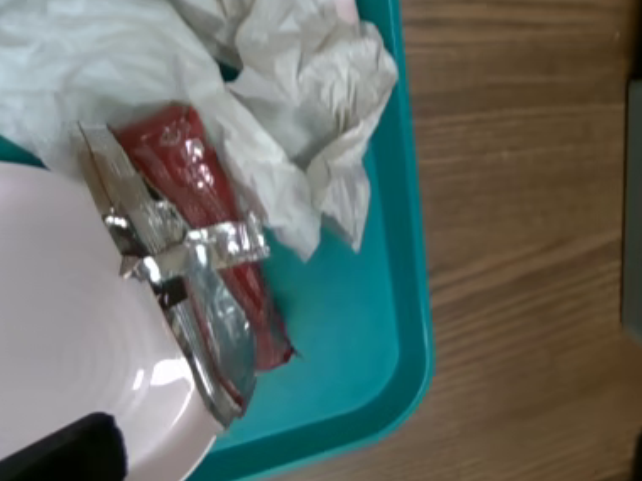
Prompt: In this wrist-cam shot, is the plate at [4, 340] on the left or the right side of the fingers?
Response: Should be left.

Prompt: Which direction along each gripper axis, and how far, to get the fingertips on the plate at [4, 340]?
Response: Move the gripper 16.6 centimeters left, 7.0 centimeters down and 12.8 centimeters forward.

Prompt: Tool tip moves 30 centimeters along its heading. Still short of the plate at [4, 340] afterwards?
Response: No.

